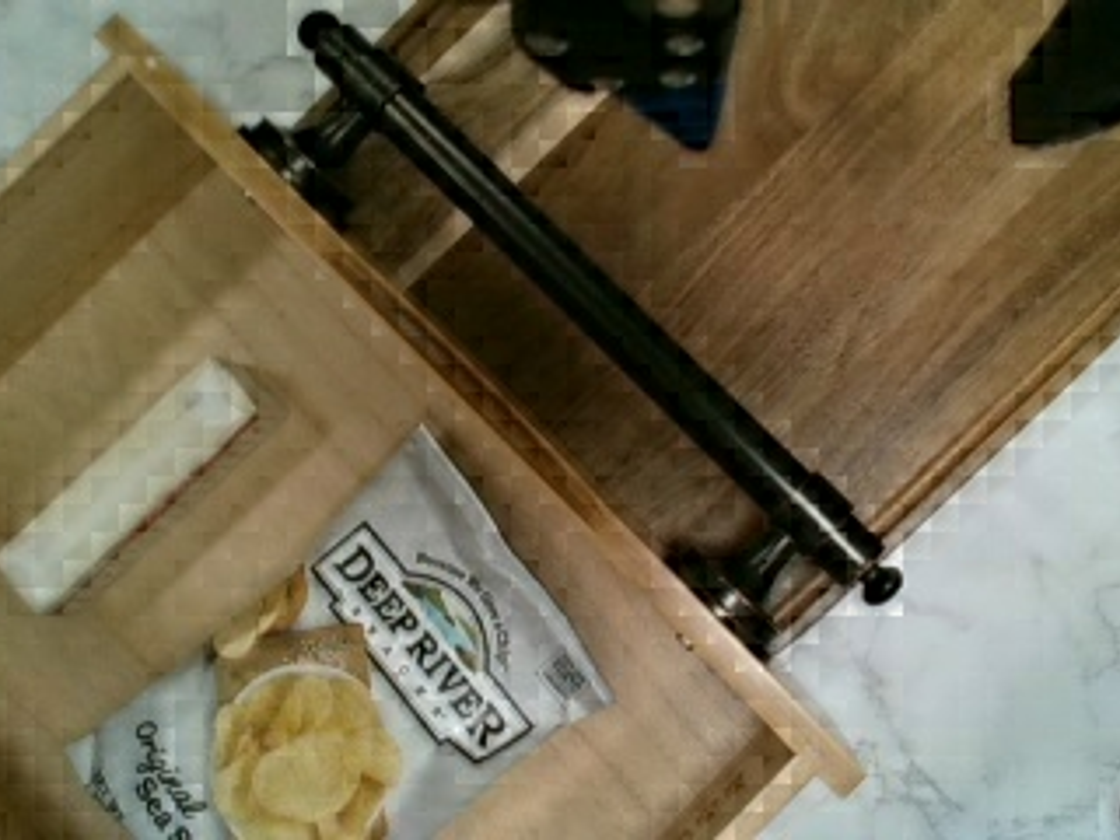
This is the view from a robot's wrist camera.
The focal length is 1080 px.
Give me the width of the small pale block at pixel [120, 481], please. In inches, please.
I'd put it at 1.2in.
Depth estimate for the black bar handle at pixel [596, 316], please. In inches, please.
Looks like 15.3in.
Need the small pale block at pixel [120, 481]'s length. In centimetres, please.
11.4cm.
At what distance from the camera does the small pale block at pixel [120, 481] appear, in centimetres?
The camera is 41.3cm from the small pale block at pixel [120, 481].
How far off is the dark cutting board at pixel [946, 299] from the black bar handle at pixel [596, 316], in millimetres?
About 157mm.
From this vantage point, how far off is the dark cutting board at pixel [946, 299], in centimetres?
Approximately 45.1cm.
